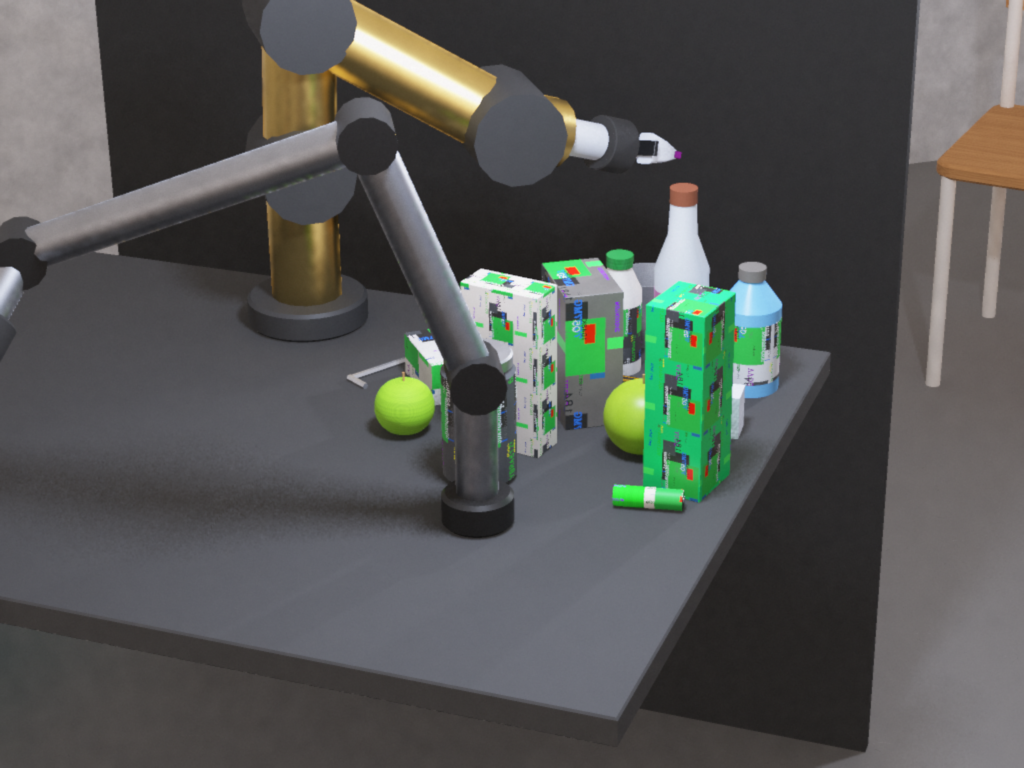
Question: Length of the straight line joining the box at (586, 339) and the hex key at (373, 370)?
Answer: 0.29 metres

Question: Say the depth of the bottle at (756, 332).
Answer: 2.38 metres

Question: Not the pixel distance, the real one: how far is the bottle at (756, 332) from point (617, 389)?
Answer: 0.20 metres

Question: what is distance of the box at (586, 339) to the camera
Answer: 2.31 metres

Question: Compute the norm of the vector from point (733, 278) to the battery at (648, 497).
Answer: 0.81 metres

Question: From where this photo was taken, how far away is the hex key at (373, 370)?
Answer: 2.48 metres

